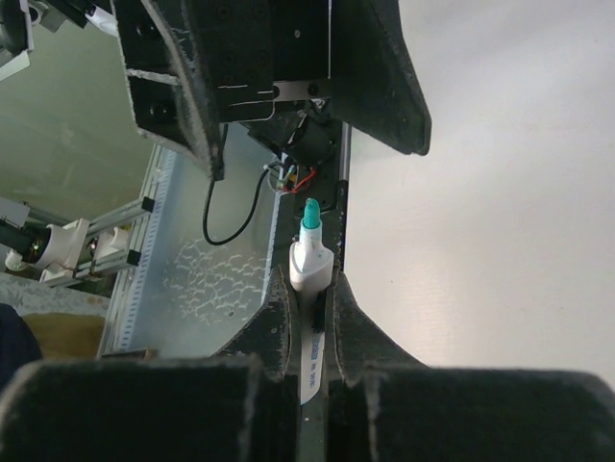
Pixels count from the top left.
Query: Out of point column 463, row 55 and point column 316, row 429, which one is the farther away?
Result: point column 463, row 55
Query: Tell me the distance between the camera and point column 529, row 60.
Result: 44.8 cm
Query: What's the spatial distance between point column 507, row 108 and point column 529, row 60?
Result: 6.1 cm
Query: Tell me if point column 507, row 108 is beyond 70 cm from the camera. Answer yes or no.
Result: no
